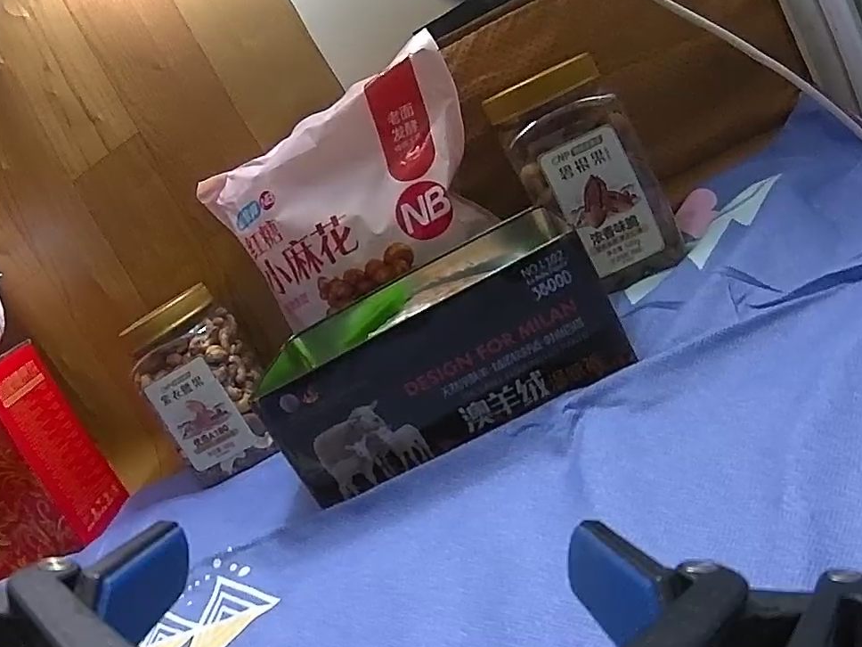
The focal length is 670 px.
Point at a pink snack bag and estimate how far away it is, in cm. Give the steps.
Position in the image: (349, 218)
Edge pixels: (255, 265), (462, 123)
Size in the image = √((462 − 255)² + (265 − 123)²) = 251 px
Real size ≈ 20.2 cm
Distance = focal length × real size / size in the image = 670 × 20.2 / 251 = 53.9 cm
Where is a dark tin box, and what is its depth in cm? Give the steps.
Position in the image: (455, 397)
Edge pixels: (272, 439), (598, 278)
Size in the image = √((598 − 272)² + (439 − 278)²) = 364 px
Real size ≈ 20.1 cm
Distance = focal length × real size / size in the image = 670 × 20.1 / 364 = 37.0 cm
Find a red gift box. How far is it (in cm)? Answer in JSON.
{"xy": [9, 460], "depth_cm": 55.3}
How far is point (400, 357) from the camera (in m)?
0.353
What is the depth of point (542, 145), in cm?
43.3
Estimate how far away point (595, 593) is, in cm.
11.5
